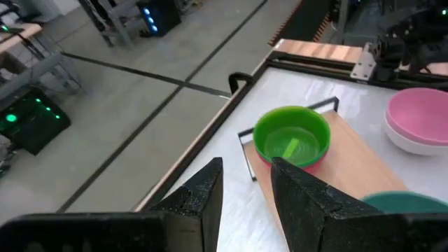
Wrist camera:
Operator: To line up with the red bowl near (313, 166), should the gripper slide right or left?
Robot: right
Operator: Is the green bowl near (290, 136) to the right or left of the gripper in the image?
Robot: right
